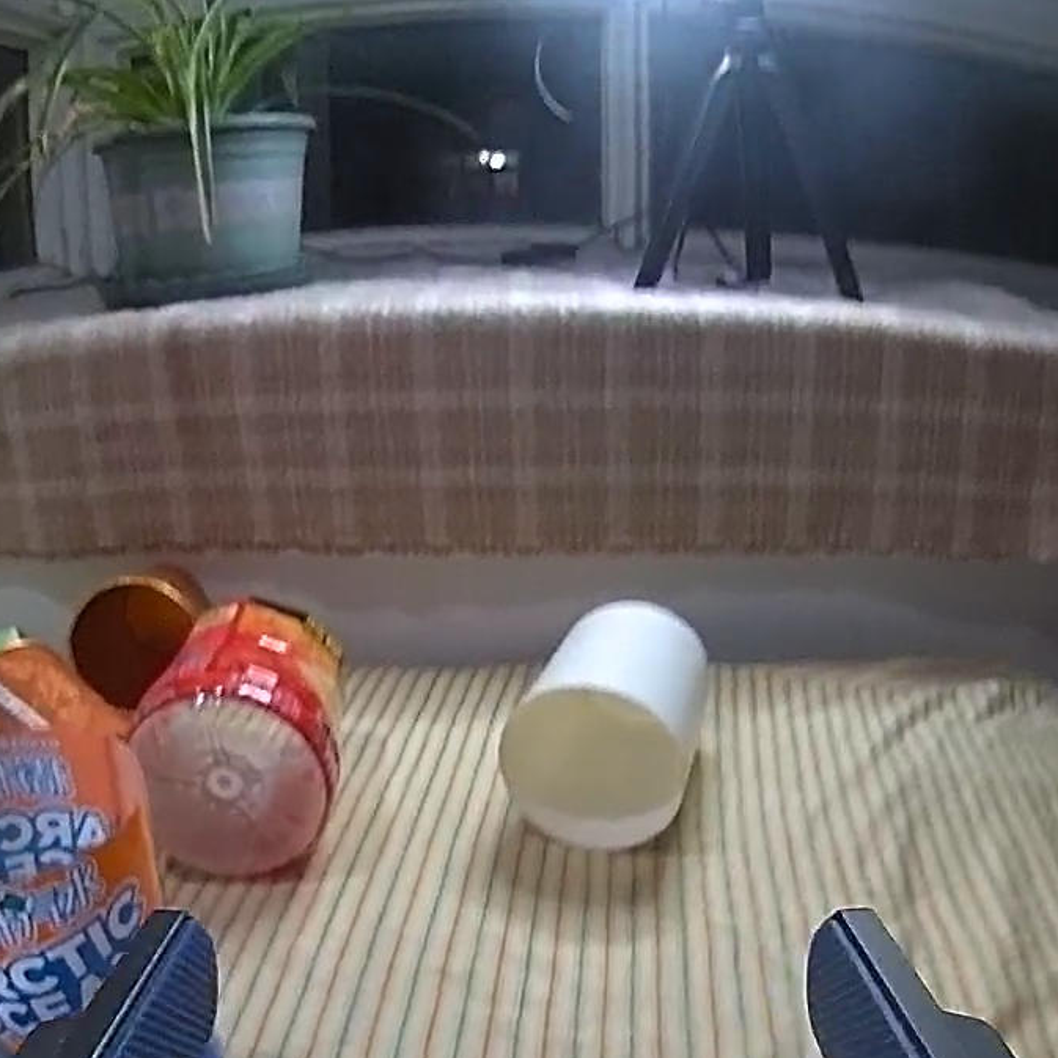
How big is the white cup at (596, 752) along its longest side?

about 10.6 cm

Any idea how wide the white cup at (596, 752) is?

about 6.5 cm

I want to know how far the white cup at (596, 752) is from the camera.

about 35.9 cm

